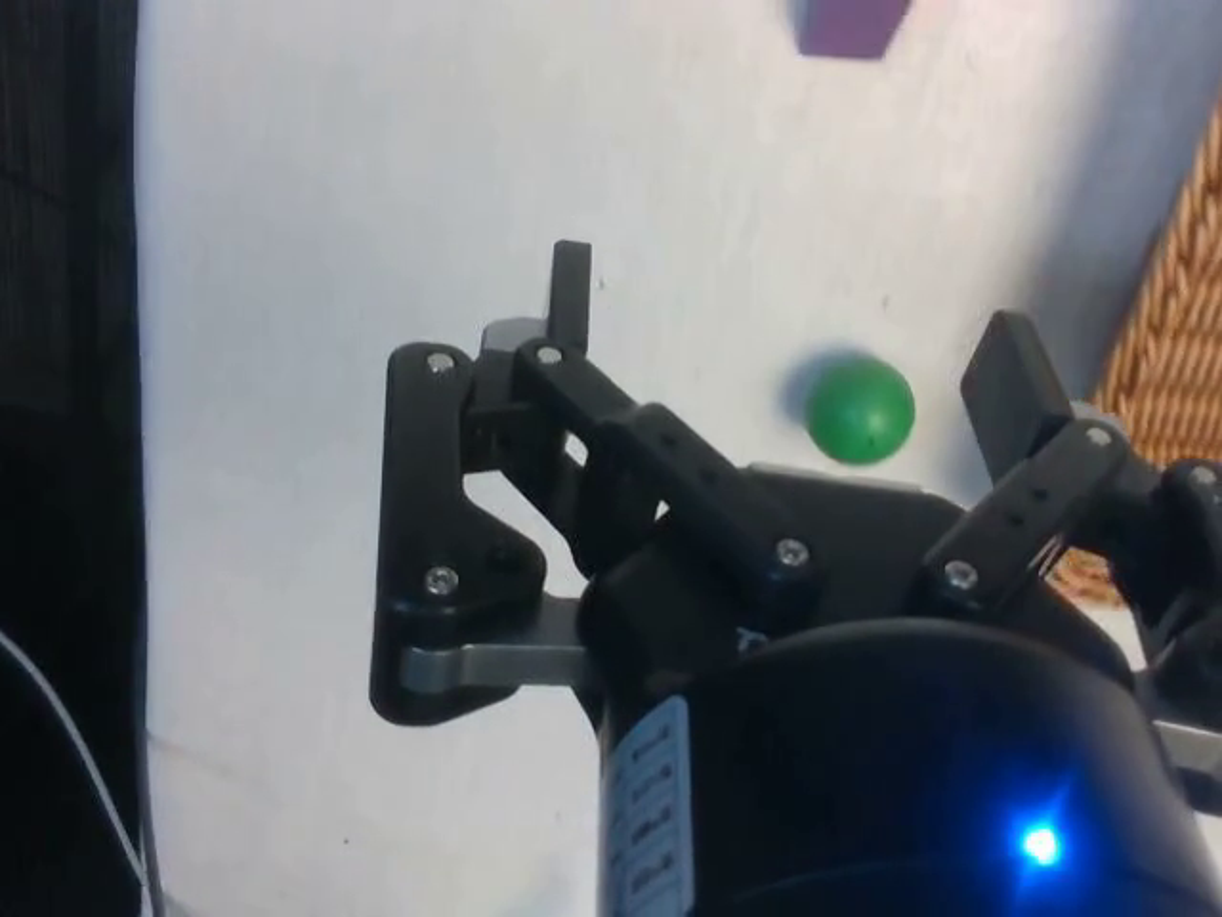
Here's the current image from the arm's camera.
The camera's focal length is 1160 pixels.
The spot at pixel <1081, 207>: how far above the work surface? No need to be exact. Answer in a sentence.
Its height is 0.00 m.
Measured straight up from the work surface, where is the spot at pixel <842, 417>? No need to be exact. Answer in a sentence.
Its height is 0.03 m.
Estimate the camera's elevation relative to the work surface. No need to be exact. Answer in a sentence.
It's 0.41 m up.
